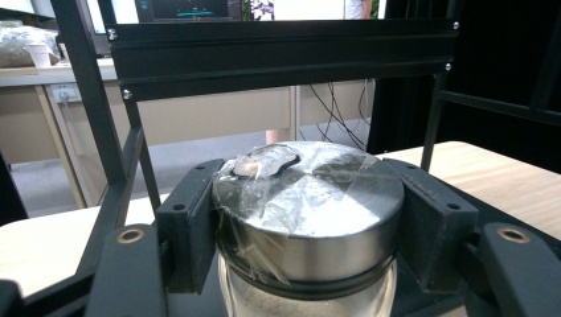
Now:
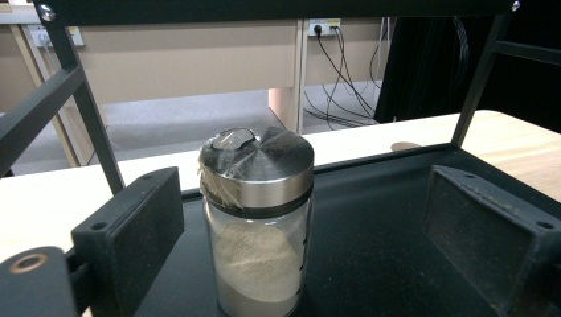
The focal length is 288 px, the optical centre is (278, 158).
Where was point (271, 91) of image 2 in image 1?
[269, 132]
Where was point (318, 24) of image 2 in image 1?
hidden
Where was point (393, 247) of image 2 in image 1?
hidden
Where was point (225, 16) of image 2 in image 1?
[240, 88]
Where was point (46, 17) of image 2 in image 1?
[126, 97]
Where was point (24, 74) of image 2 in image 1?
[43, 127]
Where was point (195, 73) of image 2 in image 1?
[198, 119]
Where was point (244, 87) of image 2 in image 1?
[243, 130]
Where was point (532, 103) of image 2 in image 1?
[505, 133]
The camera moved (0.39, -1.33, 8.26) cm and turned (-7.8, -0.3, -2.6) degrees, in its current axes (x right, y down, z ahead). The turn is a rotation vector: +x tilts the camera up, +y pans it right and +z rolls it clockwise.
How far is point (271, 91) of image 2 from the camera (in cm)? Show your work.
In image 1: (269, 132)
Lens distortion: small
Corrected for the turn = (269, 132) rotated by (7.8, 0.3, 2.6) degrees = (272, 91)
Parallax in x = 272 - 271 = 1 px, too small to triangulate
Depth ≈ 206.9 cm
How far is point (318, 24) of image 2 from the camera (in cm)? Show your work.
In image 1: hidden, so can't triangulate
Depth ≈ 144.1 cm
